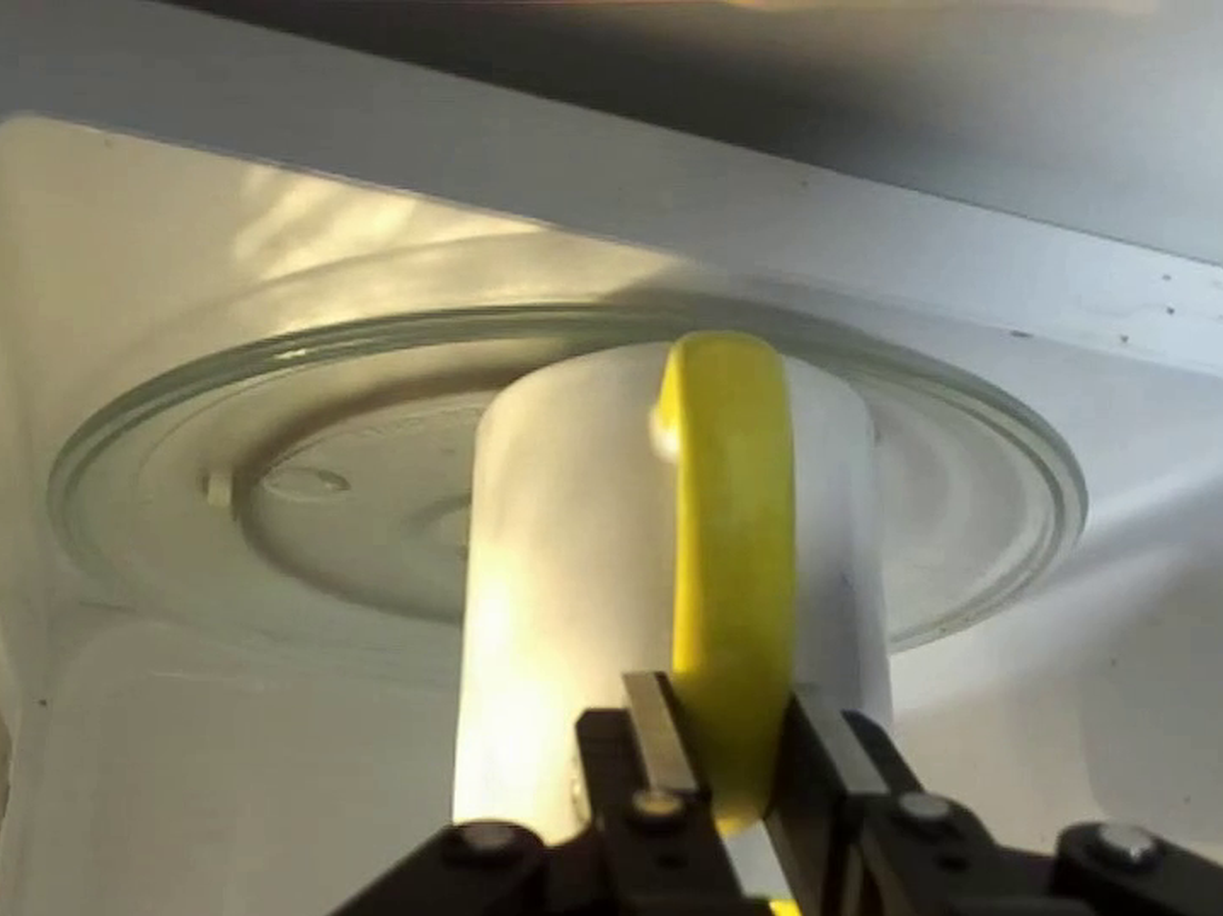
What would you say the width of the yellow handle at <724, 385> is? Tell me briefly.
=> Close to 1.6 centimetres.
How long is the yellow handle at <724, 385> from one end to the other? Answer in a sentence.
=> My estimate is 7.1 centimetres.
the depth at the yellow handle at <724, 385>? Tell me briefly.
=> Approximately 16.6 centimetres.
